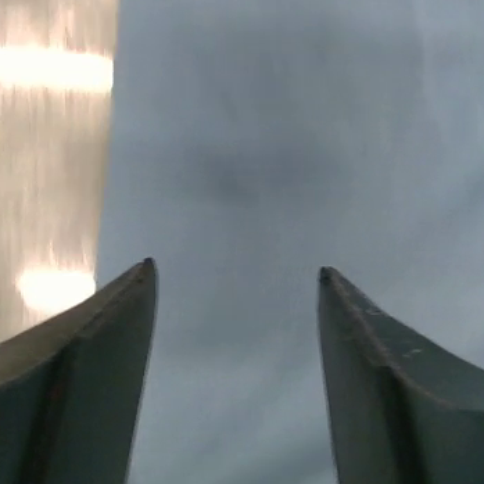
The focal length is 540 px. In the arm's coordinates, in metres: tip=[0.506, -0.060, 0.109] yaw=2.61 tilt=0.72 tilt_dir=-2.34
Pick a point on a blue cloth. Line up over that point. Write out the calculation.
Blue cloth: pixel (337, 78)
Spot straight below the gripper: (201, 215)
Gap right in the image ≈ 0.059 m
Gap up in the image ≈ 0.060 m
Image right, in the arm's axes = (cos(yaw), sin(yaw)) = (cos(2.61), sin(2.61)) = (-0.862, 0.507)
Image up, in the arm's axes = (-sin(yaw), cos(yaw)) = (-0.507, -0.862)
Move = gap right × image right + gap up × image up = 0.059 × (-0.862, 0.507) + 0.060 × (-0.507, -0.862) = (-0.081, -0.022) m
Goal = tip + move = (0.506, -0.060) + (-0.081, -0.022) = (0.425, -0.082) m
Distance to move = √((-0.081)² + (-0.022)²) = 0.084 m
Lined up before the move (within 0.02 m)? 0.084 ≥ 0.02, so no
